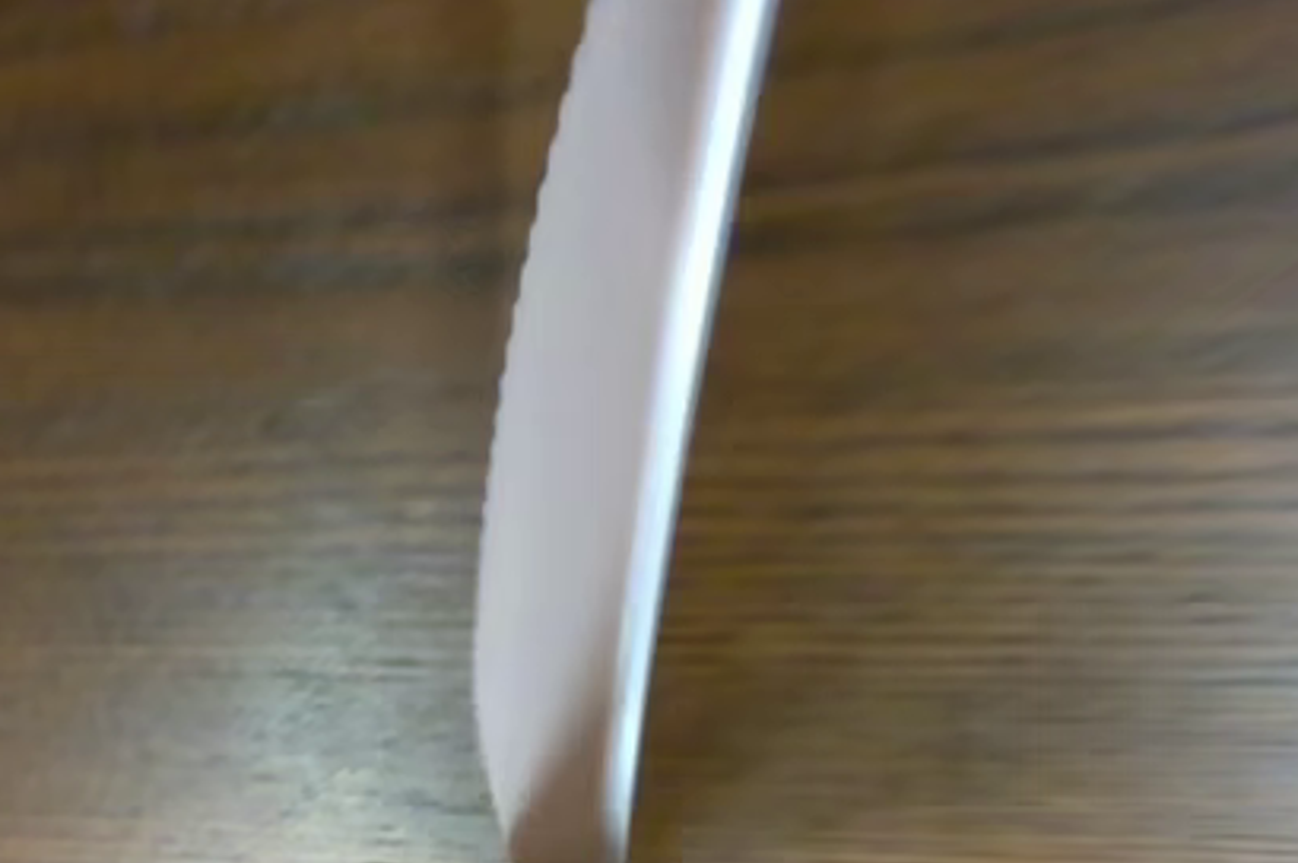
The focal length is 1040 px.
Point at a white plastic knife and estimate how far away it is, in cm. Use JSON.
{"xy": [614, 315], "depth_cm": 7.6}
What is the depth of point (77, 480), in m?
0.094
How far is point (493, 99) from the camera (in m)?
0.071
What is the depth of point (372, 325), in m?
0.081
